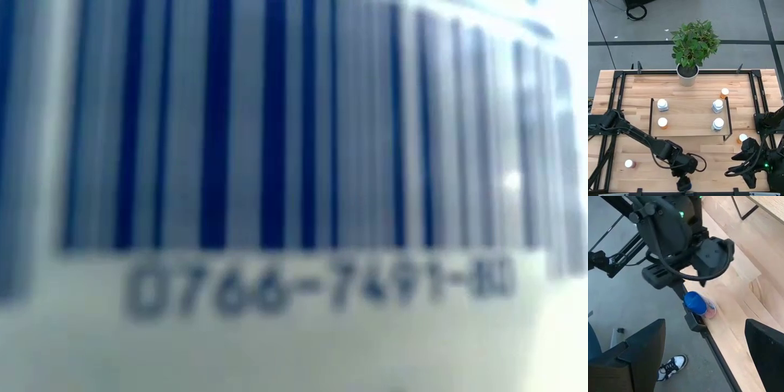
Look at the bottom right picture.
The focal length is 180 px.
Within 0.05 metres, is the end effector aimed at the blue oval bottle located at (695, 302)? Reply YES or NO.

NO

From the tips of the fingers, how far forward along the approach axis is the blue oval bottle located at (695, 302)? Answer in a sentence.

I'd say 0.285 metres.

